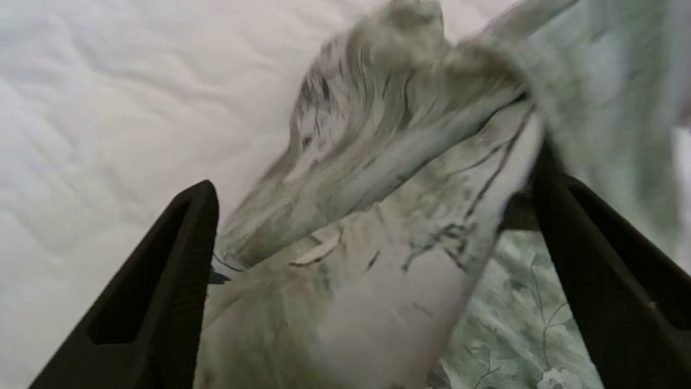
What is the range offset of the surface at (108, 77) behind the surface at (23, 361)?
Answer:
Approx. 4.4 inches
